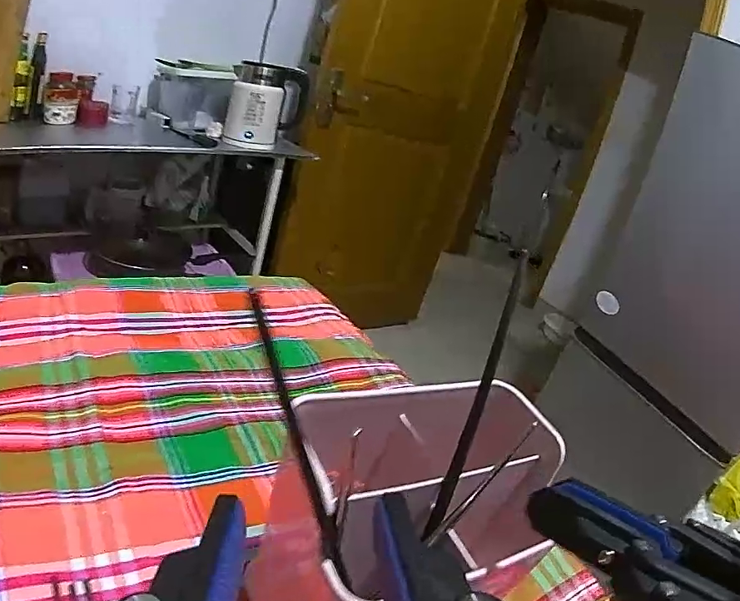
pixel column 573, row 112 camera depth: 338.8 centimetres
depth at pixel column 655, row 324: 97.6 centimetres
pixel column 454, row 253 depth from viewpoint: 353.8 centimetres
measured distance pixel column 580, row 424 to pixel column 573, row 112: 299.7 centimetres
